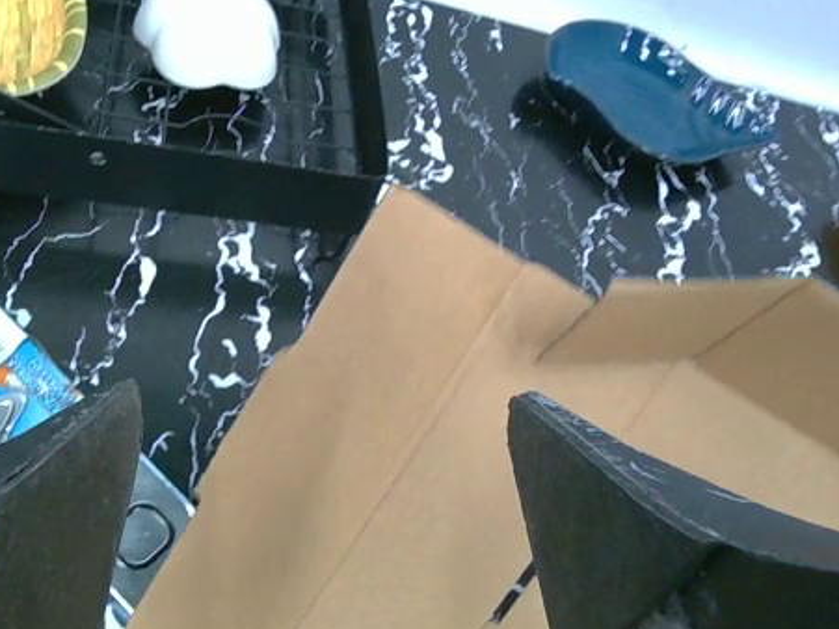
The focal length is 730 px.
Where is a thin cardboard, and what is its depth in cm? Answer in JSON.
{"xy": [348, 555], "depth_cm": 26.5}
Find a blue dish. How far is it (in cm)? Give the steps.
Pixel: (659, 103)
Endpoints: (549, 42), (752, 148)
Size in pixels = √((752 - 549)² + (148 - 42)²) = 229 px
Real size ≈ 18.9 cm
Depth = focal length · real size / size in pixels = 730 · 18.9 / 229 = 60.2 cm
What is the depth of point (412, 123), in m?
0.537
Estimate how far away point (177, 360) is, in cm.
38.7
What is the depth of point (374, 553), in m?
0.265
